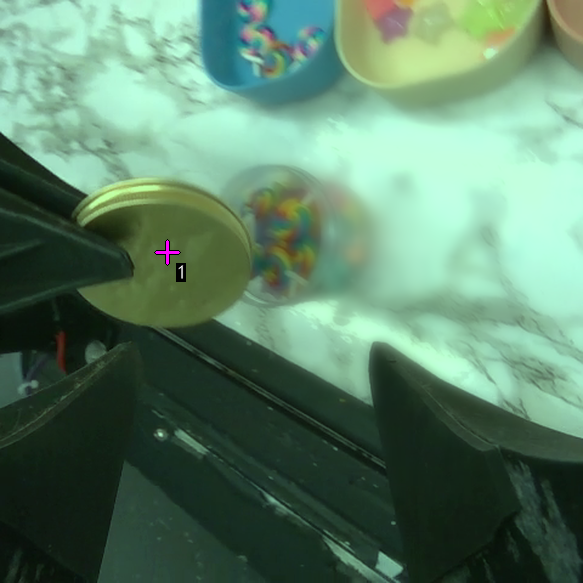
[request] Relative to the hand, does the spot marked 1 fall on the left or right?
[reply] left
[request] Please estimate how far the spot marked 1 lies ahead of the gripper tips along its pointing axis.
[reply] 6.5 centimeters
